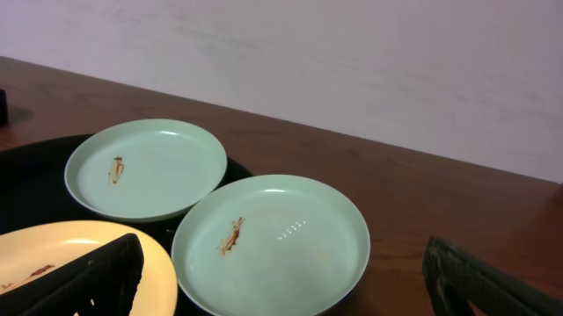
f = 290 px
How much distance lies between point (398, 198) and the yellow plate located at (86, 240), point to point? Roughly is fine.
39 centimeters
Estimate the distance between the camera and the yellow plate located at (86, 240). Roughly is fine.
25 centimeters
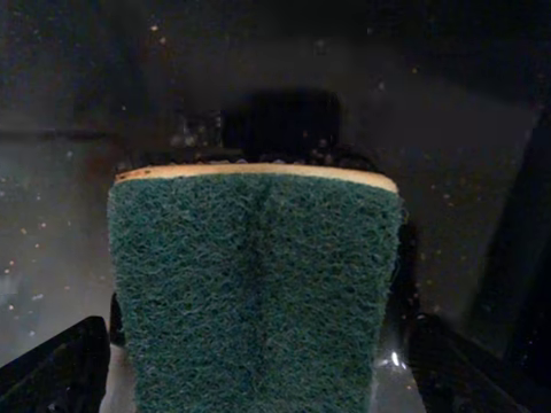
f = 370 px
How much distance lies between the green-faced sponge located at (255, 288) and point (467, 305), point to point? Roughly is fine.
6 centimeters
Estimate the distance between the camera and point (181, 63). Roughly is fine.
9 centimeters
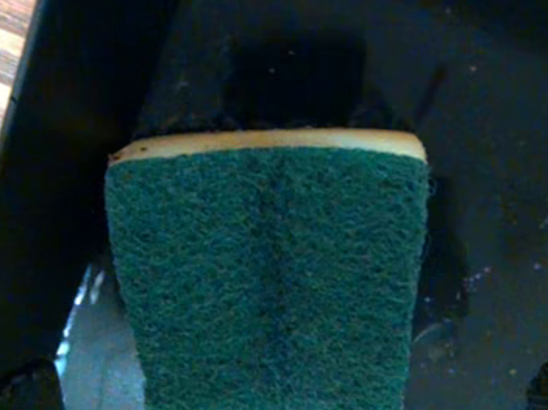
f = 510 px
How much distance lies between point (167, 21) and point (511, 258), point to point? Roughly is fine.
9 centimeters
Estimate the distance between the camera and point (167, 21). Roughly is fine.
10 centimeters
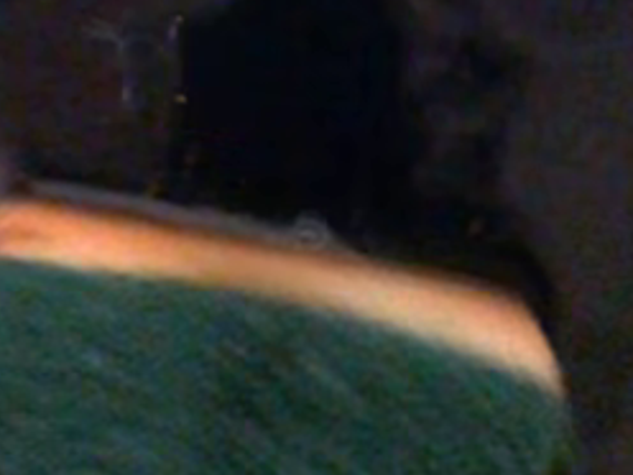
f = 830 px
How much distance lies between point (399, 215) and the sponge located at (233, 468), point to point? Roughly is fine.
3 centimeters
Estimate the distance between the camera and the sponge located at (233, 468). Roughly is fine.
8 centimeters
